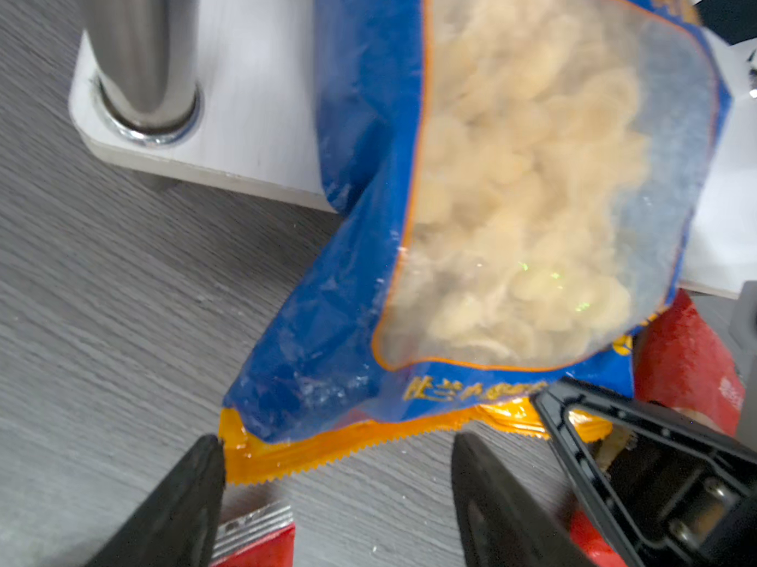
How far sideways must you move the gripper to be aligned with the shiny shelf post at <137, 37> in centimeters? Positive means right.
-4.1
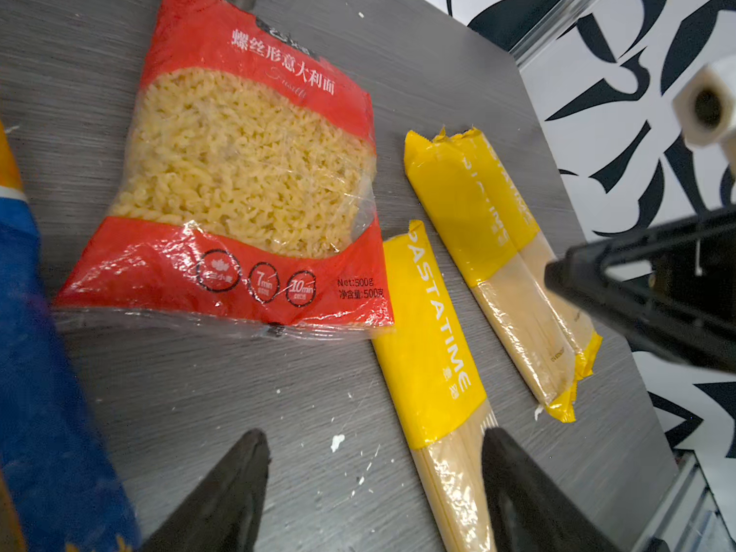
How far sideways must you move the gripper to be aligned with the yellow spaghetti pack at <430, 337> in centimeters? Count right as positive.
+4.7
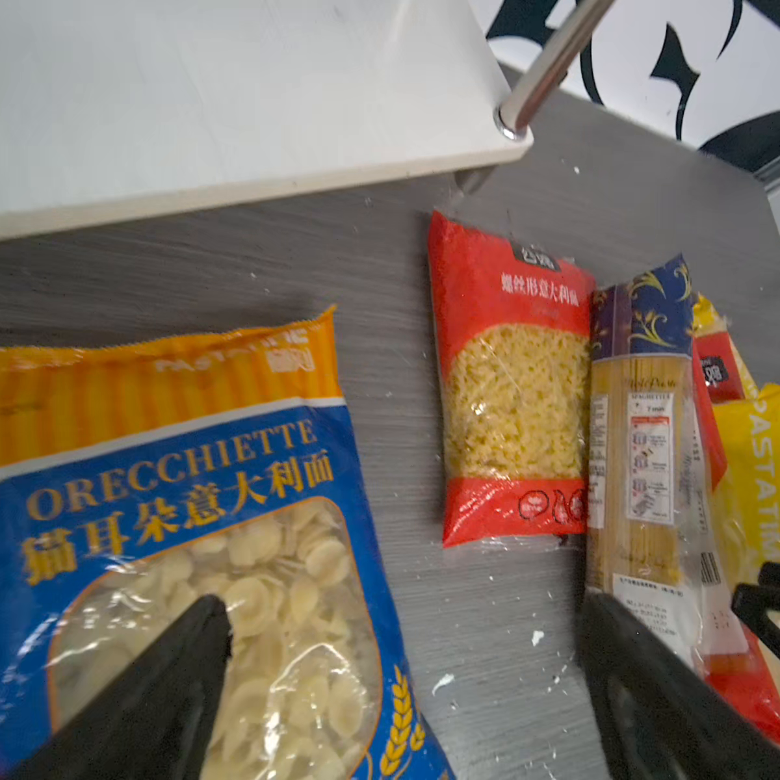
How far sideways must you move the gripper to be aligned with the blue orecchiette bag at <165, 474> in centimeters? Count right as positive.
-9.9
